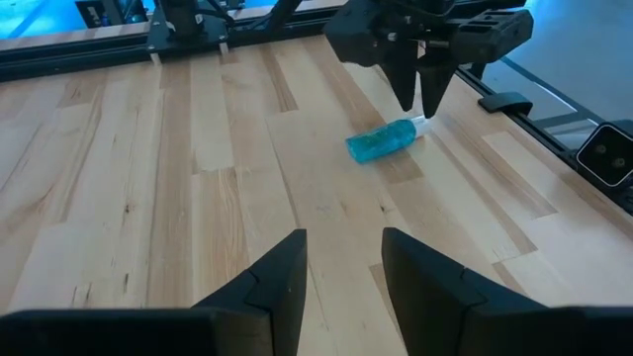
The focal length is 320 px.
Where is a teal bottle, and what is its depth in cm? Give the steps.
Pixel: (381, 143)
Edge pixels: (384, 126), (394, 151)
Apparent size = √((394 - 384)² + (151 - 126)²) = 27 px
Real size ≈ 2.8 cm
Depth = focal length × real size / apparent size = 320 × 2.8 / 27 = 33.2 cm
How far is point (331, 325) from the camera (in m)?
0.22
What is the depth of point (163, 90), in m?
0.44
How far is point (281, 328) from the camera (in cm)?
6.3
